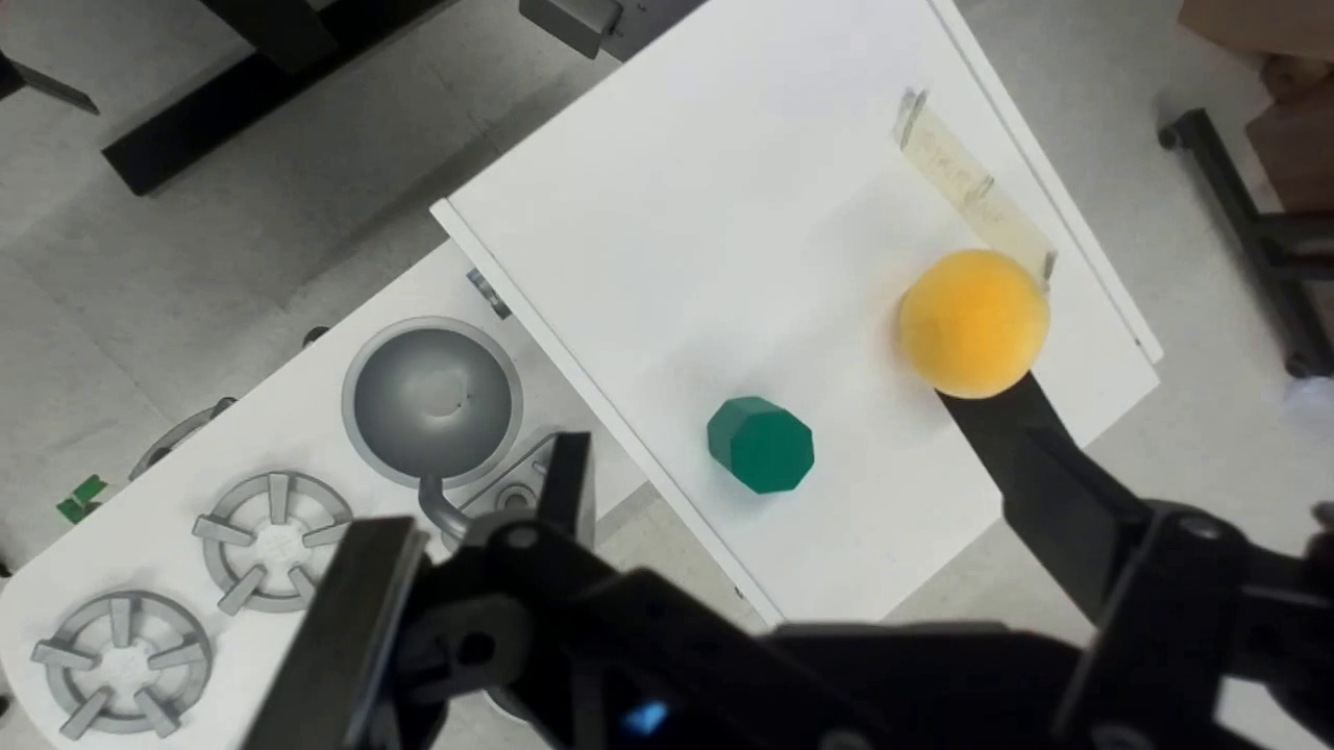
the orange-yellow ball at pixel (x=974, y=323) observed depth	32.4 centimeters
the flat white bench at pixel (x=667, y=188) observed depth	35.2 centimeters
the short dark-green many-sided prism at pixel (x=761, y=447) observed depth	33.3 centimeters
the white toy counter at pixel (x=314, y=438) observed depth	69.3 centimeters
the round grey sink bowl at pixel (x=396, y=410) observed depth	71.7 centimeters
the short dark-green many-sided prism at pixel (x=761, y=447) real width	5.1 centimeters
